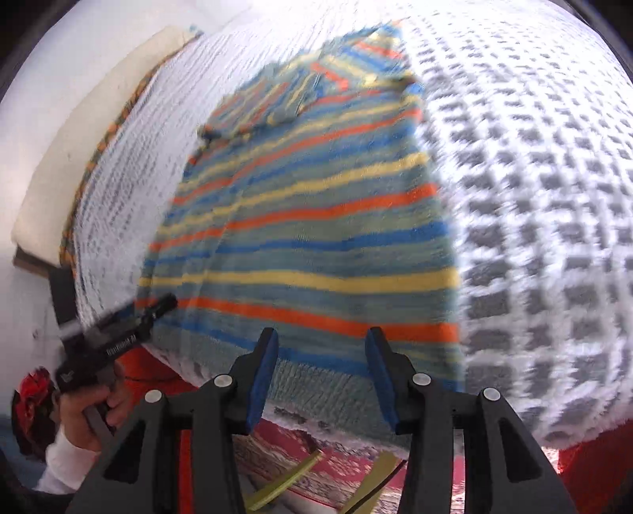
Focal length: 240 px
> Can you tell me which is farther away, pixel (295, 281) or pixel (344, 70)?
Pixel (344, 70).
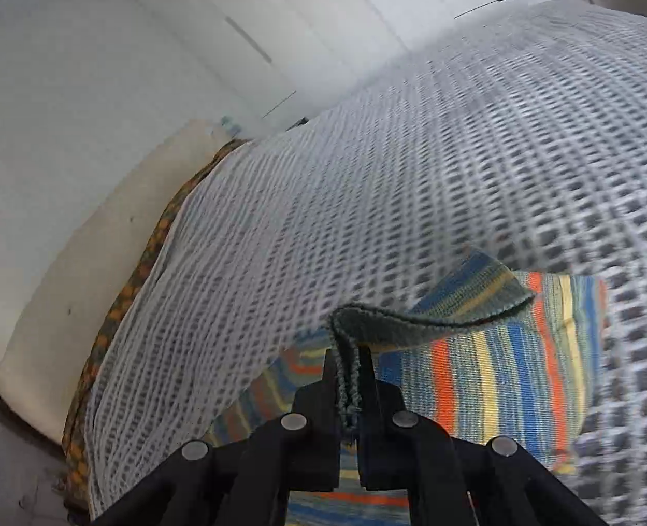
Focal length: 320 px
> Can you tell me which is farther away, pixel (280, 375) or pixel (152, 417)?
Pixel (152, 417).
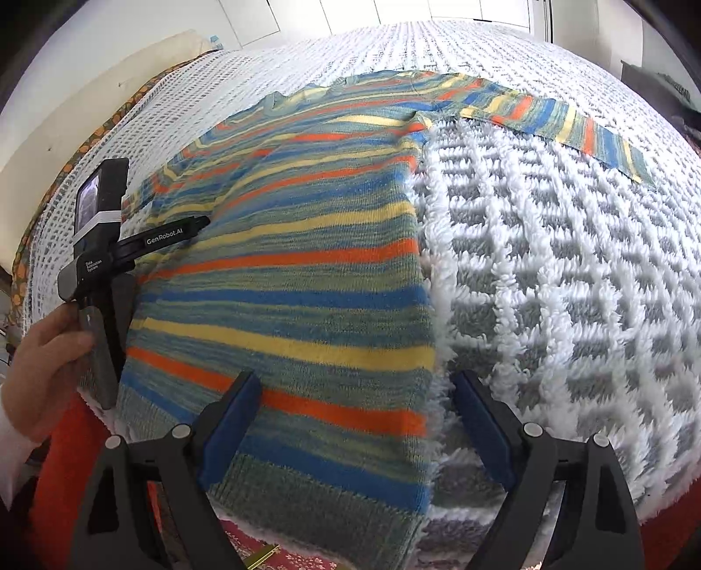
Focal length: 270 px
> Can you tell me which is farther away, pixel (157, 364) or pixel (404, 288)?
Pixel (157, 364).
